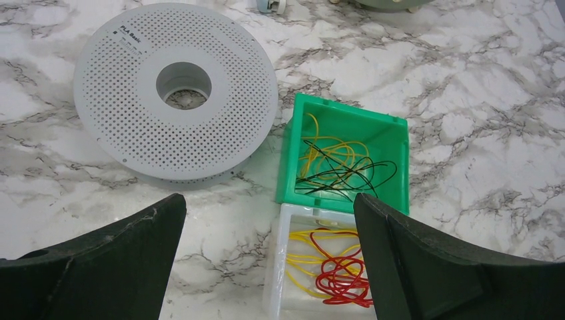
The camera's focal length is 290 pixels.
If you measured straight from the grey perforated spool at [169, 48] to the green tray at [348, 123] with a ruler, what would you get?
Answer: about 215 mm
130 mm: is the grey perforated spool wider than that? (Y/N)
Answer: Y
